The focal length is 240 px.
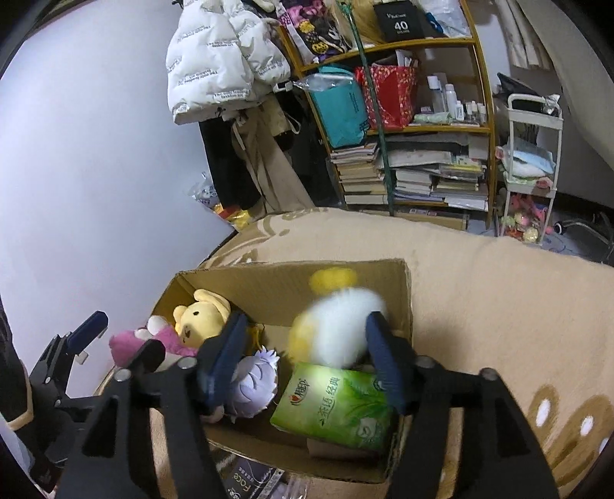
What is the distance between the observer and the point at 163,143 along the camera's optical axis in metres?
0.91

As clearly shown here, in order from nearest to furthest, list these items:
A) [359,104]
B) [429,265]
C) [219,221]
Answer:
[429,265] → [359,104] → [219,221]

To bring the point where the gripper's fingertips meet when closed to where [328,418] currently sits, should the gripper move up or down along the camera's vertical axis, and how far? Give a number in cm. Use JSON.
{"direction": "down", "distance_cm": 6.0}

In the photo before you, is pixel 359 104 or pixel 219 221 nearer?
pixel 359 104

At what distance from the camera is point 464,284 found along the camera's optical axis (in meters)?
0.24

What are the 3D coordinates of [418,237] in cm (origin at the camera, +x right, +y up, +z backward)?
(17.0, 2.5, -32.9)

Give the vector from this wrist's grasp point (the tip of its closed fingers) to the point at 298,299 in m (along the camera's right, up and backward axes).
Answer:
(-0.008, -0.007, -0.094)

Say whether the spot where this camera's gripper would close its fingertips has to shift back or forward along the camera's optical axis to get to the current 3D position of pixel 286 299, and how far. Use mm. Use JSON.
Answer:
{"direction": "forward", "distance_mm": 98}

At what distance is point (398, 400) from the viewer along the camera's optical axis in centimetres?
6.6

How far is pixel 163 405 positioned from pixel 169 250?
3.934 ft

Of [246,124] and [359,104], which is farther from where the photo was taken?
[246,124]

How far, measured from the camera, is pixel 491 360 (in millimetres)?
163

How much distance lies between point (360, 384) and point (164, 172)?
119.3cm

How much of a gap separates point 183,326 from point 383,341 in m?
0.20

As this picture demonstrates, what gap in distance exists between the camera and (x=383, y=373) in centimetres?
8.6

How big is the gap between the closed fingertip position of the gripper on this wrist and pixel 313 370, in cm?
4.5

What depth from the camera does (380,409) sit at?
11.1cm

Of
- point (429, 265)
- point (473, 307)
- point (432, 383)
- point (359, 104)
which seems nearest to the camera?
point (432, 383)

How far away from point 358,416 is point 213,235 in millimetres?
1265

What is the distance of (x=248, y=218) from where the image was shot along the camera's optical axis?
3.671 ft

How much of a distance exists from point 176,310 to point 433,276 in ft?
1.01

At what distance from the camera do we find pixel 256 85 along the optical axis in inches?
28.09

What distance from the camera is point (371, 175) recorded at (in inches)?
36.00

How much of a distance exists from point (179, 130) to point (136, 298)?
0.87 metres

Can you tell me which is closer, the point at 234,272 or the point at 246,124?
the point at 234,272

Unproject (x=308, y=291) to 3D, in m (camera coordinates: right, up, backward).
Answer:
(0.002, -0.033, -0.208)

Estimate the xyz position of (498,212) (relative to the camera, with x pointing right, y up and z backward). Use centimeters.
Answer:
(77.6, 17.2, -70.9)
